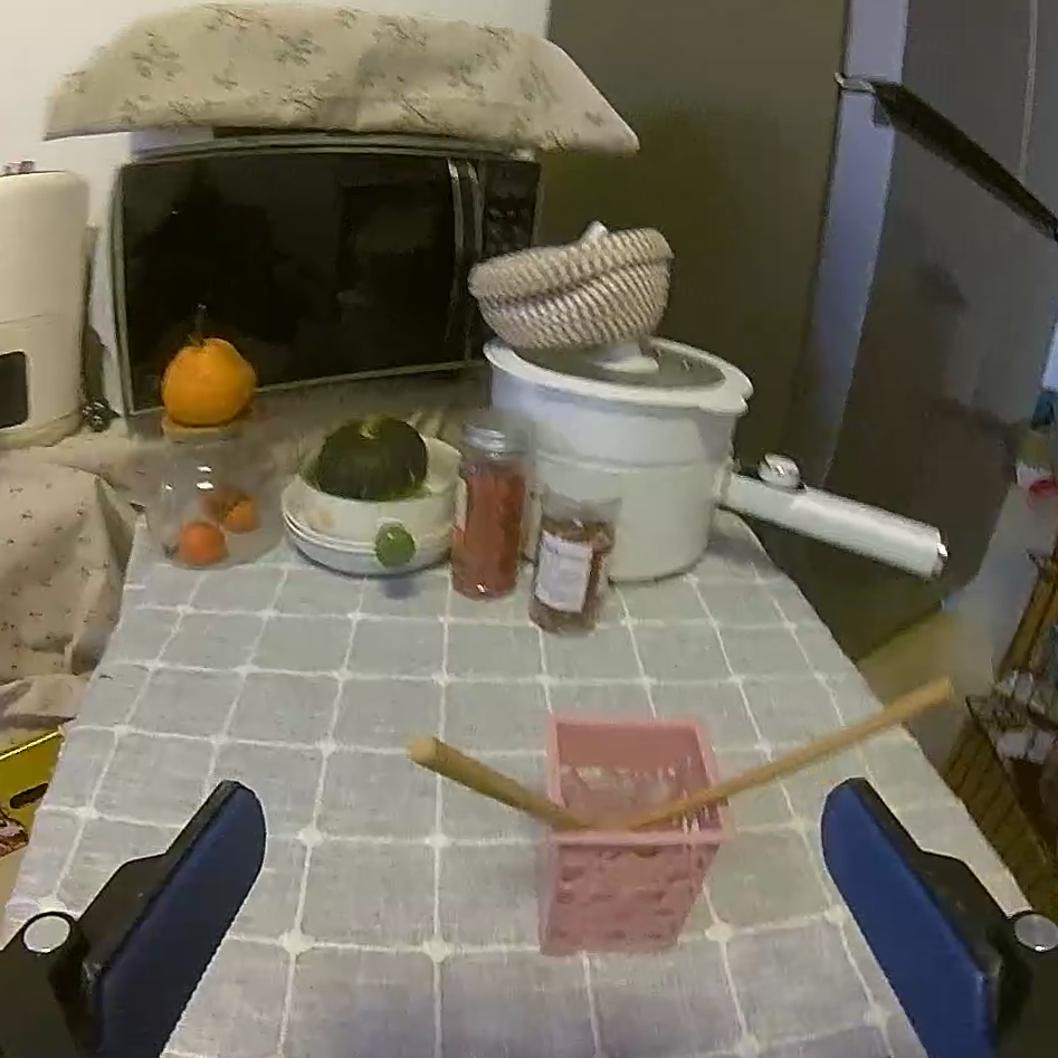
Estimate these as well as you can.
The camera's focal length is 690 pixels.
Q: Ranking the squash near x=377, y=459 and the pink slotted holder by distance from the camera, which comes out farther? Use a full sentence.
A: In this photo, of the squash near x=377, y=459 and the pink slotted holder, the more distant one is the squash.
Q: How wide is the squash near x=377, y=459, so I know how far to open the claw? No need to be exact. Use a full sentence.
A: A gripper closing on the squash near x=377, y=459 needs an opening of about 10 centimetres.
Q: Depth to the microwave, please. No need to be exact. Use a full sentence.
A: From the viewpoint of this photo, the microwave is 58 centimetres away.
